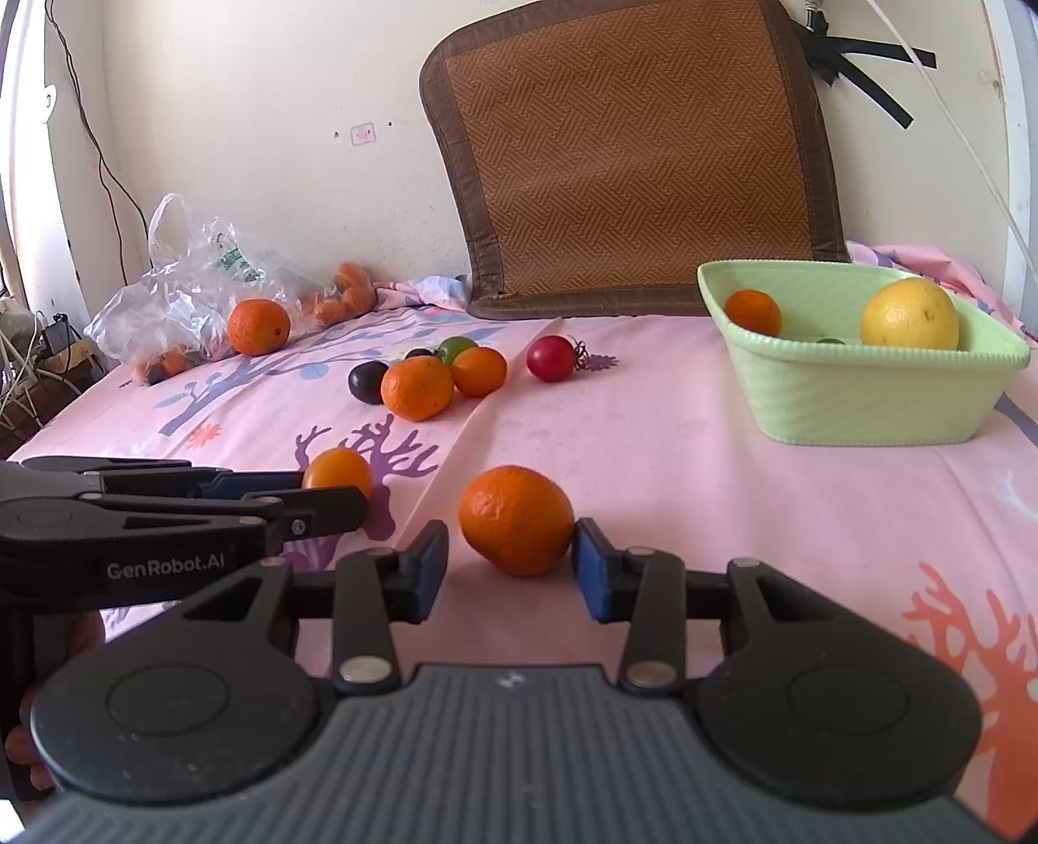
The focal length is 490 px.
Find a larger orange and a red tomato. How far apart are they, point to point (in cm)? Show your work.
Larger orange: at (513, 514), depth: about 13.0 cm
Red tomato: at (553, 356), depth: about 27.7 cm
Difference in the image plane: about 6.6 cm
Depth difference = 27.7 - 13.0 = 14.7 cm
Total distance = sqrt(difference in the image plane^2 + depth difference^2) = sqrt(6.6^2 + 14.7^2) = 16.1 cm
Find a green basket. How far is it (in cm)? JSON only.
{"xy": [809, 391], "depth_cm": 16.6}
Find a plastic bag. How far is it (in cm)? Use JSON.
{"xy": [163, 323], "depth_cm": 47.6}
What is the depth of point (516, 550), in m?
0.13
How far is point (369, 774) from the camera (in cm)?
3.7
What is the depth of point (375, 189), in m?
0.51
